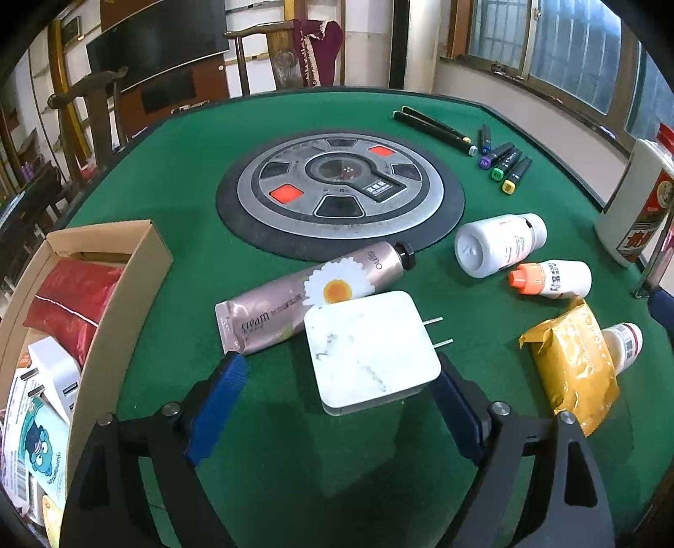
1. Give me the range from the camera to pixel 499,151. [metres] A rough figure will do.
0.26 metres
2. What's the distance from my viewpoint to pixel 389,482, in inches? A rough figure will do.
3 inches
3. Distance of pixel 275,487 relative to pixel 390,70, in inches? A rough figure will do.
81 inches
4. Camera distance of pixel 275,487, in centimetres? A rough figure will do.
8 centimetres
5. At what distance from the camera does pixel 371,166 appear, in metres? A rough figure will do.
0.23 metres
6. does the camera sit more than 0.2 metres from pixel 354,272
No
